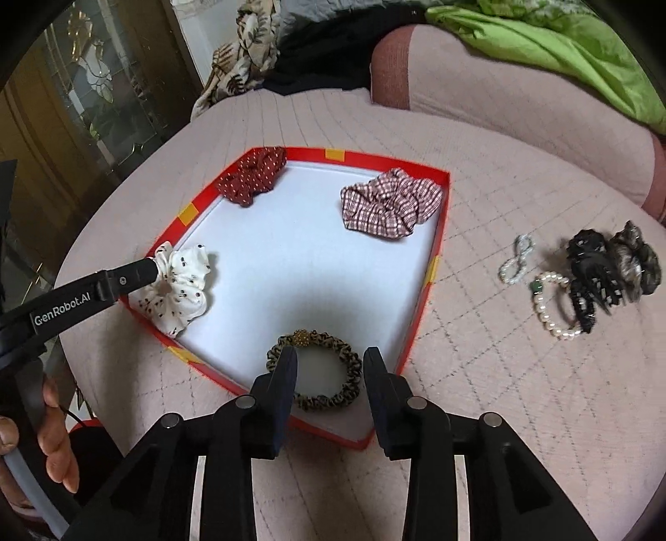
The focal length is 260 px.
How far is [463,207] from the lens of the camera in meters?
0.24

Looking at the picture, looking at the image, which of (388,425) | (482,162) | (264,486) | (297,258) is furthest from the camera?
(482,162)

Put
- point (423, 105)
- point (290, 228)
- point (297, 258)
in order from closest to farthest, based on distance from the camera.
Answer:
point (297, 258) < point (290, 228) < point (423, 105)

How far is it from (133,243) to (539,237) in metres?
0.52

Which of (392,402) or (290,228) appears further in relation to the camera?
(290,228)

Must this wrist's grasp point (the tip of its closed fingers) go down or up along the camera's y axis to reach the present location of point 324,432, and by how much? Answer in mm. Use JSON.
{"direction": "down", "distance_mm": 44}

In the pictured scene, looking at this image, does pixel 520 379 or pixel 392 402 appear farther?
pixel 520 379

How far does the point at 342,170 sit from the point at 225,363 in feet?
0.79

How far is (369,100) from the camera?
45.9 cm

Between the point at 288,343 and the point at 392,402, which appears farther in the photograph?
the point at 288,343

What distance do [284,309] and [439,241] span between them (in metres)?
0.13

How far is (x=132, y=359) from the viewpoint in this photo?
0.19 meters

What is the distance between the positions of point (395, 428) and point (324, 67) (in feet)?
2.31

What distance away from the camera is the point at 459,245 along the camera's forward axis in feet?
0.69

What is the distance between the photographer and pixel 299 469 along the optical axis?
0.432 feet

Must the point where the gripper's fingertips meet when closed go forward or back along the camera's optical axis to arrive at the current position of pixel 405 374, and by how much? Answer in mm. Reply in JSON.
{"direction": "forward", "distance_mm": 31}

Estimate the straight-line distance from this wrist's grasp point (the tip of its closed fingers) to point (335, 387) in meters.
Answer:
0.04

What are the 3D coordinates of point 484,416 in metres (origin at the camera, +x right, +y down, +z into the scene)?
(0.051, 0.043, 0.065)

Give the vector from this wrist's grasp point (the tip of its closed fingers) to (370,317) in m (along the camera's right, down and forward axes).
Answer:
(0.029, -0.014, 0.052)

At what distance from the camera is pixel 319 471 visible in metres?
0.13

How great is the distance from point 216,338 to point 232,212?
0.15 metres

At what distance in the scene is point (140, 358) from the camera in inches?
7.41

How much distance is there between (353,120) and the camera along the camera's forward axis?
0.39m

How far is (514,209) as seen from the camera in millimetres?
226

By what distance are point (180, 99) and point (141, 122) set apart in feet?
0.66

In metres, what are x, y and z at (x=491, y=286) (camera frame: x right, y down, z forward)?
(0.138, 0.000, 0.186)

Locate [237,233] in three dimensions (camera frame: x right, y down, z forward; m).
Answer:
(-0.093, -0.054, 0.245)
